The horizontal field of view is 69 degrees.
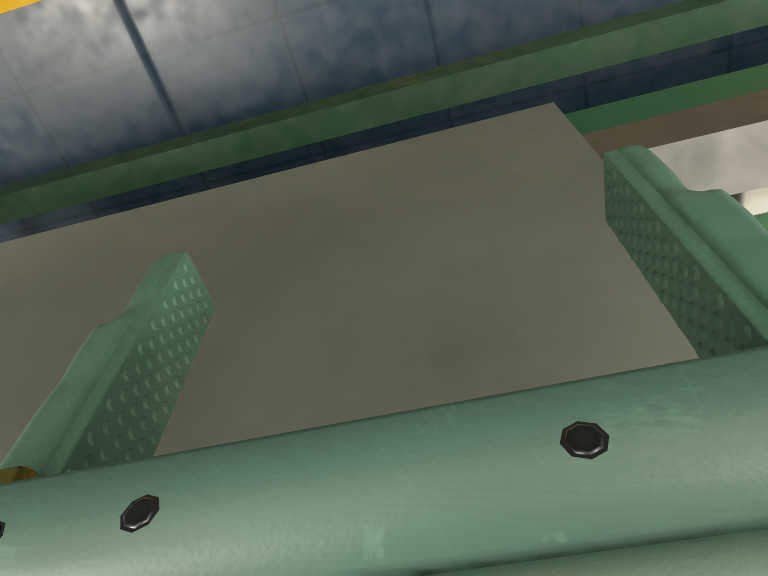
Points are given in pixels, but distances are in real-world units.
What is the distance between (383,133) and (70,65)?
2.261 ft

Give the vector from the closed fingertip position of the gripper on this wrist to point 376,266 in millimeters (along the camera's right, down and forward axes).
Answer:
(-6, 3, 136)

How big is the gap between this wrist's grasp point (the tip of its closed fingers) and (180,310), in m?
0.058

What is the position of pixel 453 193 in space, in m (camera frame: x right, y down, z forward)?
(0.041, -0.056, 0.333)

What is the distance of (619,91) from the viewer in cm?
123.8

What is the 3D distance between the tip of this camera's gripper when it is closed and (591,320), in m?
0.103

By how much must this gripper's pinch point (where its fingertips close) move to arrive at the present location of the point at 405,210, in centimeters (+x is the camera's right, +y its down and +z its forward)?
(1.0, -3.1, 17.9)

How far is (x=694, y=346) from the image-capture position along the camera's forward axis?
0.347 feet

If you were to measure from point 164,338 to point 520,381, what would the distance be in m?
0.122

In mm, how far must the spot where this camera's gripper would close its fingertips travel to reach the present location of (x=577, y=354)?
92

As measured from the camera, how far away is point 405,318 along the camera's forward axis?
0.246 metres

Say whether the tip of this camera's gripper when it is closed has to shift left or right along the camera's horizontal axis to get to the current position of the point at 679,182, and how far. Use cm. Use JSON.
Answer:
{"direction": "right", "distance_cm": 6.0}

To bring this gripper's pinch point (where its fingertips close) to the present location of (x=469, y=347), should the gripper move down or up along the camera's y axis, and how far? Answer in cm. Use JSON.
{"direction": "down", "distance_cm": 3.7}

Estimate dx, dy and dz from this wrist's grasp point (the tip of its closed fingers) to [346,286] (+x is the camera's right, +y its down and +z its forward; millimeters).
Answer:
(-21, 13, 128)

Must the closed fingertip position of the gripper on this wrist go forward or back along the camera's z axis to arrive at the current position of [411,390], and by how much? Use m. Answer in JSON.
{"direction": "forward", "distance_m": 0.057}

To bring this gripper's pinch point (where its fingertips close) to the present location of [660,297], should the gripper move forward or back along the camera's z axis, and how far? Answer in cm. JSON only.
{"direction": "back", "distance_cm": 3.5}

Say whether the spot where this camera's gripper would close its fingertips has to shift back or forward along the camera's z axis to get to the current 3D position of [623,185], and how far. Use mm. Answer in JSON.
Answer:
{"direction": "back", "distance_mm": 27}

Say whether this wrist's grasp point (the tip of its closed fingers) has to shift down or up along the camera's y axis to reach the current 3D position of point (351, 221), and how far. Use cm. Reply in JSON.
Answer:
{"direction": "up", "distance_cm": 2.6}

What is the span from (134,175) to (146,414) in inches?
38.46

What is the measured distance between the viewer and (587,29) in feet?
2.956
